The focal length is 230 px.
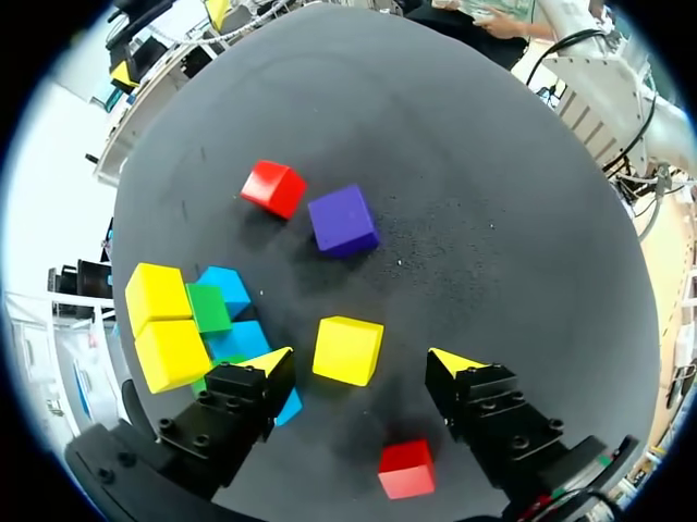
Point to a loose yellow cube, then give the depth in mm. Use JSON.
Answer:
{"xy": [347, 350], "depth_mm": 111}

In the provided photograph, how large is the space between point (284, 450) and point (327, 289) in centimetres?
14.6

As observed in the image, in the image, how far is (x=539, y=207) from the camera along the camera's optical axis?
124 millimetres

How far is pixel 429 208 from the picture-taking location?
0.14m

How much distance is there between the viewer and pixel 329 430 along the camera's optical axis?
0.442ft

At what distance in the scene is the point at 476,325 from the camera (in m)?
0.13

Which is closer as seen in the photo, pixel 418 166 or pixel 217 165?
pixel 418 166

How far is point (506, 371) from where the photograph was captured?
65 millimetres

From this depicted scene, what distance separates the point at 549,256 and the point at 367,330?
134 mm

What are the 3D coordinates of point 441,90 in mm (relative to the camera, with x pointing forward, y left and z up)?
(153, -75, 159)

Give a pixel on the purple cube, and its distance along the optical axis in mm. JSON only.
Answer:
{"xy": [343, 220], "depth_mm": 121}

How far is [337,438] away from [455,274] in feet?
0.47

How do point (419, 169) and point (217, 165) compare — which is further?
point (217, 165)

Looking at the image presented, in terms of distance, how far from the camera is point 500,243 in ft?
0.42

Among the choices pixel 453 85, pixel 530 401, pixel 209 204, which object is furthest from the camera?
pixel 209 204

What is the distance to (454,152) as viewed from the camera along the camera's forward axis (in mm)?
143

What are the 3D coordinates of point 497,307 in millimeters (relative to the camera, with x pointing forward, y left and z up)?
(124, -87, -26)

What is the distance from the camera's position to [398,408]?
0.421 feet

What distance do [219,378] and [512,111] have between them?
0.27 m
